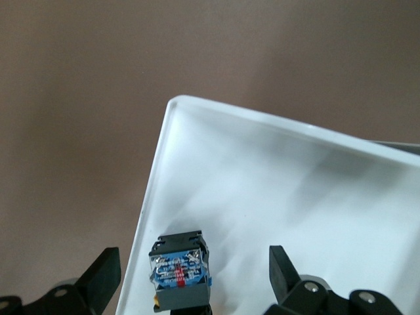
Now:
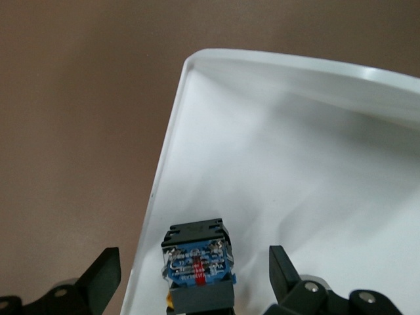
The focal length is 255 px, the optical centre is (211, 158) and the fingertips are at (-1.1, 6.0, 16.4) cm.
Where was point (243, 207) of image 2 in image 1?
[219, 221]
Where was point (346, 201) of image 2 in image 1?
[307, 216]
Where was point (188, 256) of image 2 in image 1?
[170, 263]
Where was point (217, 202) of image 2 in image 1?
[198, 217]
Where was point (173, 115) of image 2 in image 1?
[159, 145]
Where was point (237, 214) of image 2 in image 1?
[214, 227]
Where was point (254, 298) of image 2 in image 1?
[230, 297]
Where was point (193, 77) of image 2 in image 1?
[177, 113]
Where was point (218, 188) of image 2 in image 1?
[198, 205]
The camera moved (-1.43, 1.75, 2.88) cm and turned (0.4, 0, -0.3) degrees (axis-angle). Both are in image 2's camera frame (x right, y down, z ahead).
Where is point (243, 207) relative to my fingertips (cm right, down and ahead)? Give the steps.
In image 1: (219, 221)
Lens distortion: small
Without the rotation = (219, 221) rotated by (-0.4, 0, 0.3) degrees = (219, 223)
Disparity in x = 219 - 243 = -24 px
Pixels from centre = 219 - 211 = 8 px
Depth = (focal length · move right - pixels from centre · move ahead) / disparity = (255 · (-1.43) - 8 · 2.88) / (-24) = (-364.65 - 23.04) / (-24) = -387.69 / (-24) = 16.2 cm
Right of the camera = (x - centre x) · depth / focal length = (243 - 211) · 16.2 / 255 = 2.0 cm
Down from the camera = (y - centre y) · depth / focal length = (207 - 158) · 16.2 / 255 = 3.1 cm
Offset = (right, down, depth) - fingertips = (2.0, 3.1, 16.2) - (-1.1, 6.0, 16.4) = (3.1, -2.9, -0.2) cm
Between the fingers? no
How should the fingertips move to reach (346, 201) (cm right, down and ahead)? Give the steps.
In image 1: (307, 216)
Lens distortion: small
Without the rotation = (307, 216) rotated by (-0.4, 0, 0.3) degrees = (307, 218)
Disparity in x = 307 - 346 = -39 px
Pixels from centre = 307 - 211 = 96 px
Depth = (focal length · move right - pixels from centre · move ahead) / disparity = (255 · (-1.43) - 96 · 2.88) / (-39) = (-364.65 - 276.48) / (-39) = -641.13 / (-39) = 16.4 cm
Right of the camera = (x - centre x) · depth / focal length = (346 - 211) · 16.4 / 255 = 8.7 cm
Down from the camera = (y - centre y) · depth / focal length = (201 - 158) · 16.4 / 255 = 2.8 cm
Offset = (right, down, depth) - fingertips = (8.7, 2.8, 16.4) - (-1.1, 6.0, 16.4) = (9.8, -3.2, 0.0) cm
Between the fingers? no
